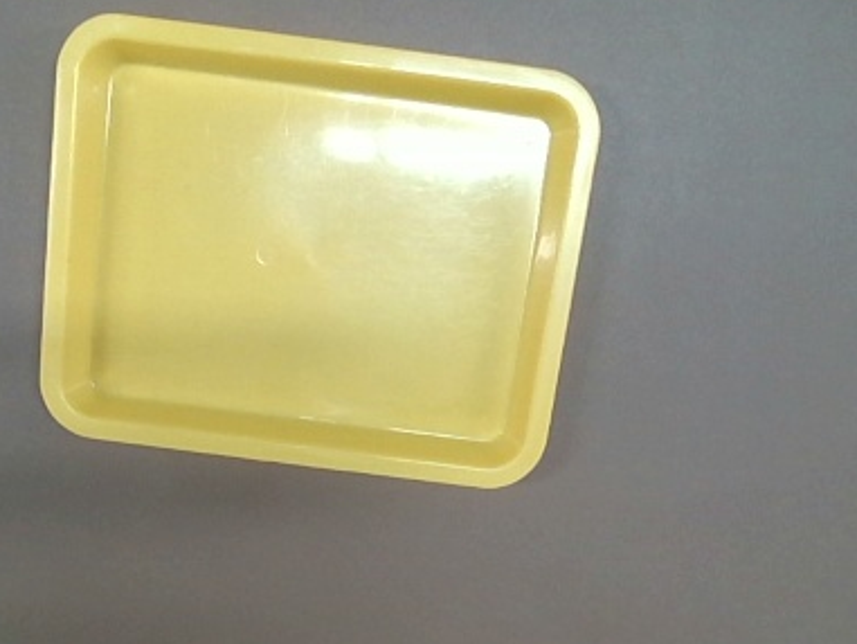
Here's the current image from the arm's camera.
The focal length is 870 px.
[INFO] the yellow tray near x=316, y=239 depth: 0.569 meters.
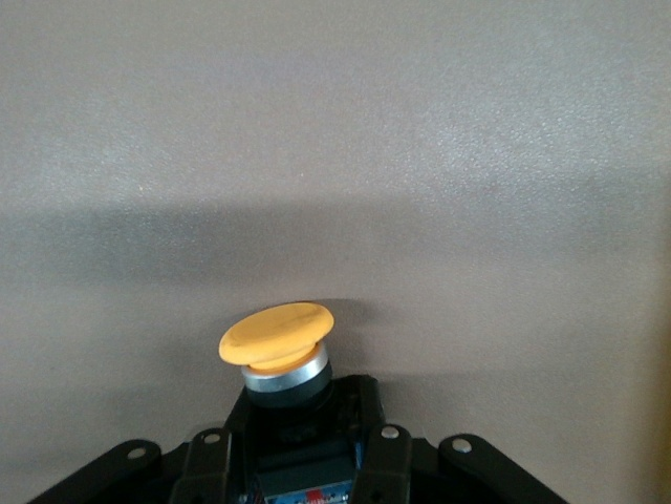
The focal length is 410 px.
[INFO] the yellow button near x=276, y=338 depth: 0.127 meters.
